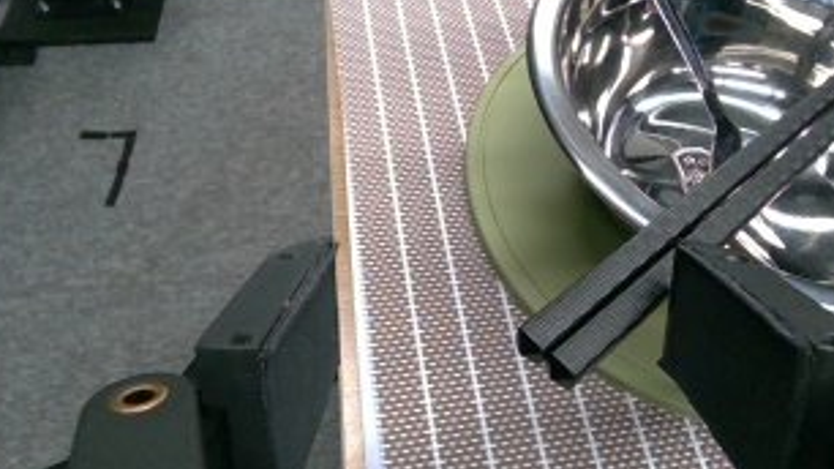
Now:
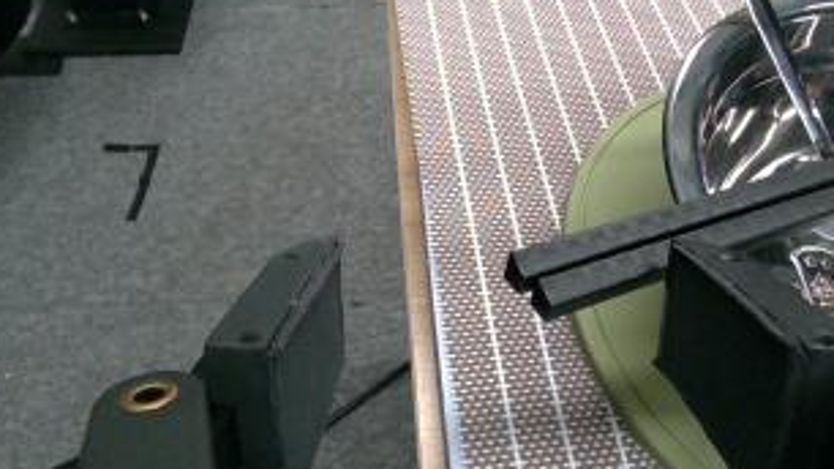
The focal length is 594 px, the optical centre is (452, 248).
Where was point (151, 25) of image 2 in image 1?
[124, 13]
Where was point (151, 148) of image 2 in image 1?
[127, 135]
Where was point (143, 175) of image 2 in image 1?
[120, 162]
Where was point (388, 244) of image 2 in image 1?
hidden
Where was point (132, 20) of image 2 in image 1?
[105, 8]
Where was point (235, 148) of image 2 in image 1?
[212, 133]
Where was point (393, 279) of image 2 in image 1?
hidden
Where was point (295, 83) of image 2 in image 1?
[270, 67]
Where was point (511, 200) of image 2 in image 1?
[423, 120]
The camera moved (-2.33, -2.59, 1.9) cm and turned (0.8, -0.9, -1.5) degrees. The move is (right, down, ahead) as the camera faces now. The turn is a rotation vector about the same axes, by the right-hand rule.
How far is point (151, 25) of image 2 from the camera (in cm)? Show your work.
In image 1: (124, 13)
Lens distortion: small
Without the rotation = (124, 13) rotated by (-0.8, 0.9, 1.5) degrees = (144, 16)
Parallax in y = 16 − 25 = -9 px, too small to triangulate
Depth by eye ≈ 122.4 cm
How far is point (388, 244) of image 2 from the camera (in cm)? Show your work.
In image 1: hidden, so can't triangulate
Depth by eye ≈ 97.1 cm
